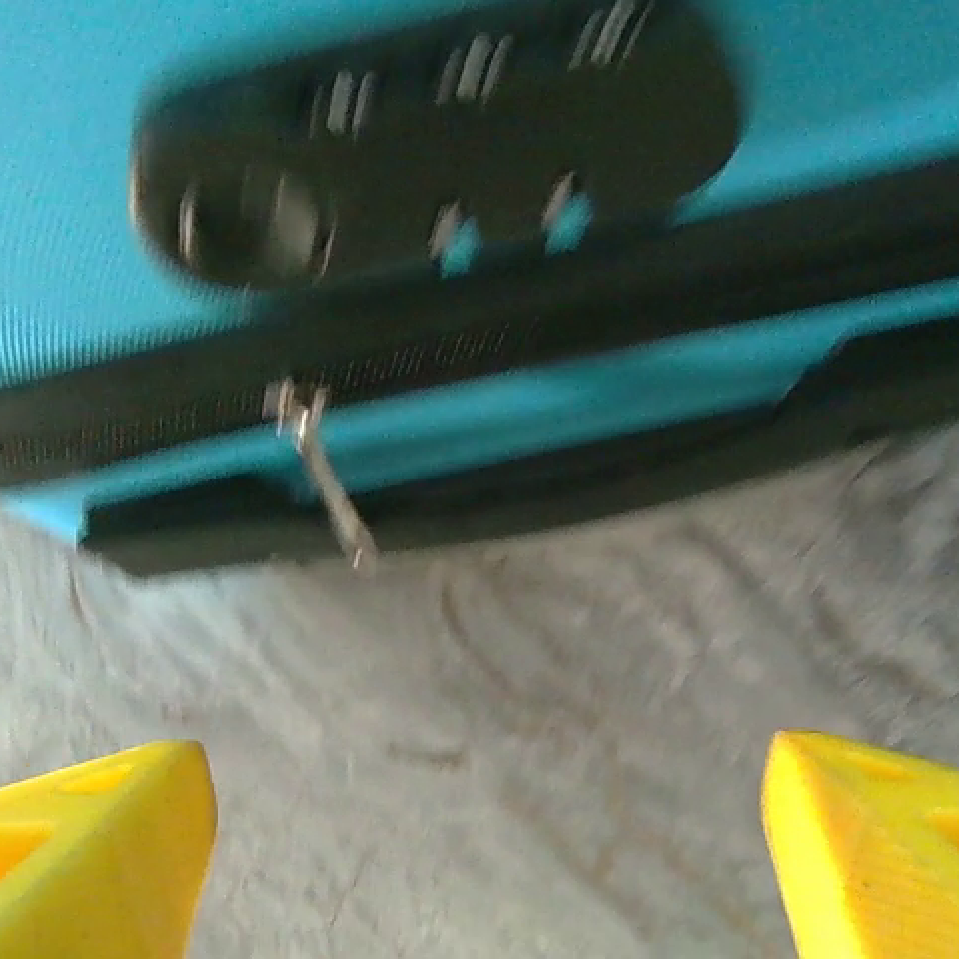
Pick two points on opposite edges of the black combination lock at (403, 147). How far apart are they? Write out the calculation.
Actual size ≈ 8.1 cm
Endpoints: (131, 202), (736, 81)
Size in pixels = √((736 - 131)² + (202 - 81)²) = 617 px
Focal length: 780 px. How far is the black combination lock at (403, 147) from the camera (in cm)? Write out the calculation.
Depth = focal length × actual size / size in pixels = 780 × 8.1 / 617 = 10.2 cm
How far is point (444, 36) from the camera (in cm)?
9.5
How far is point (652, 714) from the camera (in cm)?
20.4
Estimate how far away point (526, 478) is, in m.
0.179
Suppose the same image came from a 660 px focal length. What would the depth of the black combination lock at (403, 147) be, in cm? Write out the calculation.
Depth = focal length × actual size / size in pixels = 660 × 8.1 / 617 = 8.7 cm
